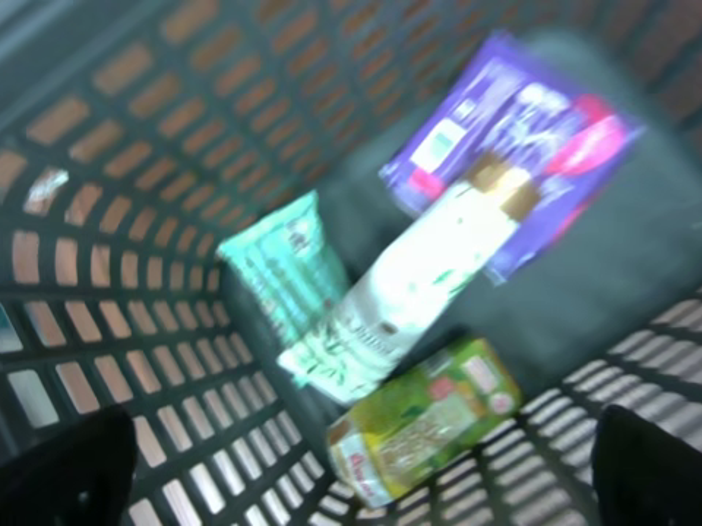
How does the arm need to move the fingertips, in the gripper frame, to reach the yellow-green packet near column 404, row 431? I'd say 3.3 cm to the right, 16.8 cm down and 16.5 cm forward.
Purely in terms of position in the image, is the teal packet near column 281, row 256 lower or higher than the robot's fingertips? In the image, the teal packet near column 281, row 256 appears higher than the robot's fingertips.
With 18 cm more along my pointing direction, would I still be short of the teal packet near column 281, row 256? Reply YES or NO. YES.
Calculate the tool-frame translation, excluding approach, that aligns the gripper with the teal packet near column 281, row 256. Aligning the claw with the teal packet near column 281, row 256 in the tool frame takes 5.6 cm to the left and 8.2 cm down.
